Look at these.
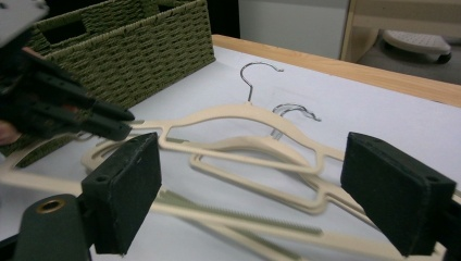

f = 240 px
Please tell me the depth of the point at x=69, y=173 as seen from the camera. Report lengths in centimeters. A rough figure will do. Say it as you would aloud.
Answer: thirty centimetres
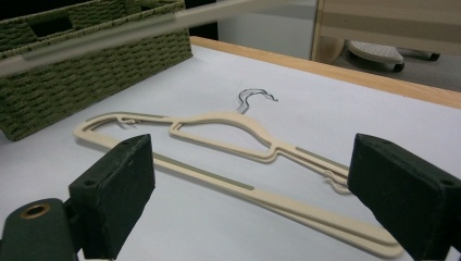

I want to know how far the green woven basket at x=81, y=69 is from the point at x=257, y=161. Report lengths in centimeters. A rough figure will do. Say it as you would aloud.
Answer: thirty-three centimetres
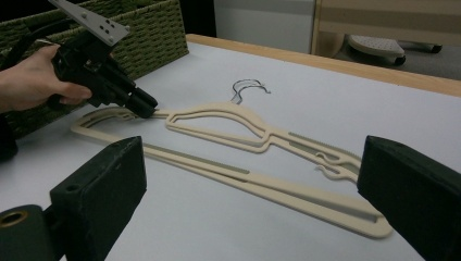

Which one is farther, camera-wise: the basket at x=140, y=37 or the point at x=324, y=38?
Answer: the point at x=324, y=38
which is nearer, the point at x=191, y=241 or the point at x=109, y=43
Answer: the point at x=191, y=241
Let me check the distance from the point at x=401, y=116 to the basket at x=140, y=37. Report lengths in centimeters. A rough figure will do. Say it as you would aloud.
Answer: forty-six centimetres
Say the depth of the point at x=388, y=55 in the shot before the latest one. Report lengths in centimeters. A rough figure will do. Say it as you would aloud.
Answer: one hundred sixty-two centimetres
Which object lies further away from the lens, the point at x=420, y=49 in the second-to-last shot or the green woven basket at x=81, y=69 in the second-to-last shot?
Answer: the point at x=420, y=49 in the second-to-last shot
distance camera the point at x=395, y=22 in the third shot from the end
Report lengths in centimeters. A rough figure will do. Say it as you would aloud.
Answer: one hundred seventeen centimetres
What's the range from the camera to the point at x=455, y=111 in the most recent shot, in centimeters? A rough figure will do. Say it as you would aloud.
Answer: thirty-one centimetres
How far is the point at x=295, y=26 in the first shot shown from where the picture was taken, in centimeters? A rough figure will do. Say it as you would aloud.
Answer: one hundred forty-six centimetres
